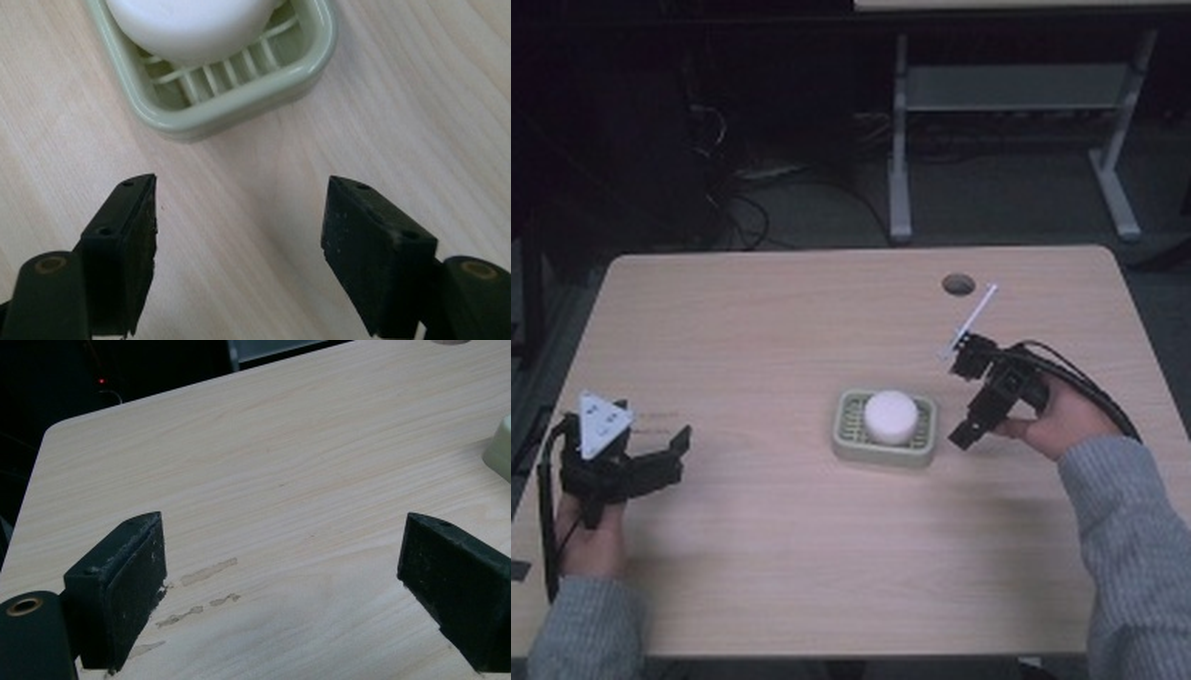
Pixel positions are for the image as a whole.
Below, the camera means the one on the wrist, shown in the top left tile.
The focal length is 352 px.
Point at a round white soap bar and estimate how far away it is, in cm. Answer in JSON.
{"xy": [190, 13], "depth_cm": 11.4}
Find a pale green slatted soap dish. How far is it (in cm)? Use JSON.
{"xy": [244, 94], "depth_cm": 13.2}
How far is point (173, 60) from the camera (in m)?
0.131
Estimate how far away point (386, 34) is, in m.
0.156
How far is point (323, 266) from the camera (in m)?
0.161
